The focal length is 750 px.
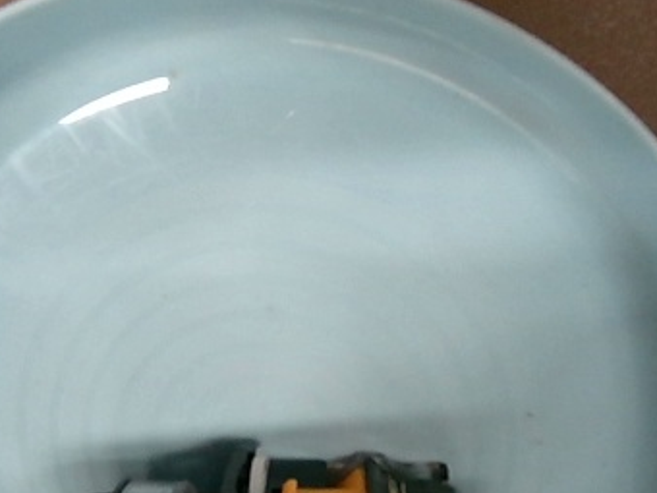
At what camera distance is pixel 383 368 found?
5.78 inches

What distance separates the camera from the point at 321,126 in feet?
0.440

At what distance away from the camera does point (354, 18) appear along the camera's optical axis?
4.89 inches

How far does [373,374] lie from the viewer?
0.483 feet

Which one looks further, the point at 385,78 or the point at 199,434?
the point at 199,434

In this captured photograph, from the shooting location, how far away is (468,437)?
149 millimetres

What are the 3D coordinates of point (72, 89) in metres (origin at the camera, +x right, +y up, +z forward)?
(-0.044, 0.027, 0.131)

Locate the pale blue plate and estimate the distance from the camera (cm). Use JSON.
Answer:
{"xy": [288, 223], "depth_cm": 14.0}

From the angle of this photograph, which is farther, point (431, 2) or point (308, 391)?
point (308, 391)

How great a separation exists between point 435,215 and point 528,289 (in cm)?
2.3

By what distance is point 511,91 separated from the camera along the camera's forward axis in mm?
127

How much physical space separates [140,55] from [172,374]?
6.1 centimetres

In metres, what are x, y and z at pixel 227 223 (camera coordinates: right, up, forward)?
(-0.019, 0.004, 0.140)

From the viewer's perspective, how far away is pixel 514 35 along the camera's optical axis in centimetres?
12.0

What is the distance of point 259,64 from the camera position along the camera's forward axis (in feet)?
0.428

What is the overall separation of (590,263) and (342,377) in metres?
0.052

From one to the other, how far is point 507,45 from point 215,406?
0.287ft
